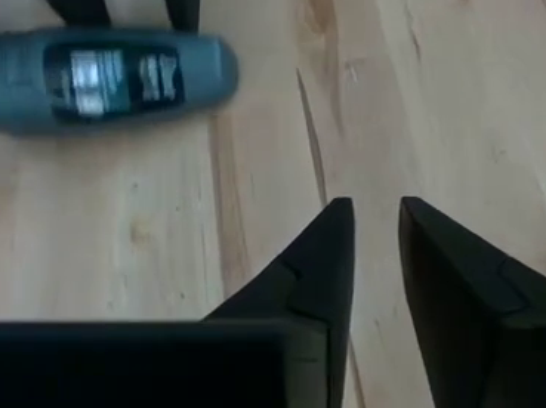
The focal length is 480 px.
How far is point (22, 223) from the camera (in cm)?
20.4
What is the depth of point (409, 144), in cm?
20.3
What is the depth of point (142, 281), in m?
0.19
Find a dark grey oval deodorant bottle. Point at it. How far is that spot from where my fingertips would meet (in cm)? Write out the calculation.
Where the fingertips would meet: at (386, 223), depth ≈ 10.9 cm
Dark grey oval deodorant bottle: at (56, 80), depth ≈ 18.2 cm
Ahead = object depth - fingertip depth = 18.2 - 10.9 = 7.3 cm
Right of the fingertips ≈ -11.8 cm
Down from the fingertips ≈ -4.2 cm
Straight-line distance = √(ahead² + right² + down²) = √(7.3² + (-11.8)² + (-4.2)²) = 14.5 cm
